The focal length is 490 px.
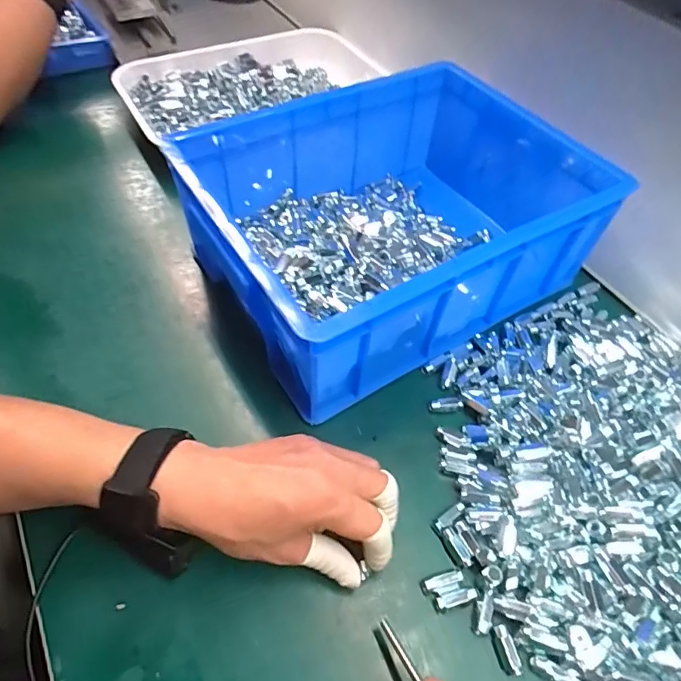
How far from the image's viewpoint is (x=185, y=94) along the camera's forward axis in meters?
0.691

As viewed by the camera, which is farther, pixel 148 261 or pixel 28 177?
pixel 28 177

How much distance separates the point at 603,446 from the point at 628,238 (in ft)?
0.818

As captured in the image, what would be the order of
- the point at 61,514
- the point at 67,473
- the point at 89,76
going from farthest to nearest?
the point at 89,76, the point at 61,514, the point at 67,473

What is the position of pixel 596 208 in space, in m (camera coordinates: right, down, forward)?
(0.212, -0.109, 0.403)

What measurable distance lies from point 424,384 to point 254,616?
22.4cm

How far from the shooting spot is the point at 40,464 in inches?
11.98

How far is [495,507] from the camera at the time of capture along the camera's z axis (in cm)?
35.5

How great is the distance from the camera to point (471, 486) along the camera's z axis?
37.0 centimetres

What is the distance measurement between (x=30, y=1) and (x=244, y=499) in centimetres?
70.7

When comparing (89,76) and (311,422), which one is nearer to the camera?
(311,422)

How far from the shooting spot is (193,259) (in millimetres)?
514

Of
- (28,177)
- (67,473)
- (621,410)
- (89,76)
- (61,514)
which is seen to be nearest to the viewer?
(67,473)

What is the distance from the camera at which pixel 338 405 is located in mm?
412

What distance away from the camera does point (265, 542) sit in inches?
11.39

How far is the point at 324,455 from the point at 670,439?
10.21 inches

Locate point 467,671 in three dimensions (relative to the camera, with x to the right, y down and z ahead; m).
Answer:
(0.081, 0.212, 0.312)

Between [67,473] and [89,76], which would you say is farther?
[89,76]

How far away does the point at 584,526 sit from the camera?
0.345 meters

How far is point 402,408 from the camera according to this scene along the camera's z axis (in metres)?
0.419

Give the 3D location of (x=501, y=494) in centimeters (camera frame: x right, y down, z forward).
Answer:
(11.8, 11.4, 35.9)

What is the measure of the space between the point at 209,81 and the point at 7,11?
0.256 metres

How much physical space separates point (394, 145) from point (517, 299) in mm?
242
